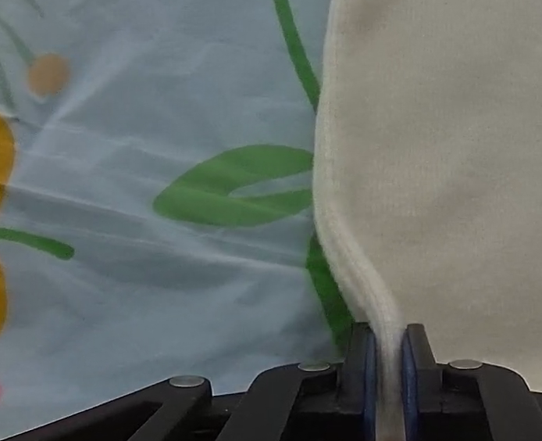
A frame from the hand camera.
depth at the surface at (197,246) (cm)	17.3
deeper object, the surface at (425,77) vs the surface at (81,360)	surface at (425,77)
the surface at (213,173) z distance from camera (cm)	18.0
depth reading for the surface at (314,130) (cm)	18.8
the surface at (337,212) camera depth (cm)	17.7
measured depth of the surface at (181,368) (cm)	16.4
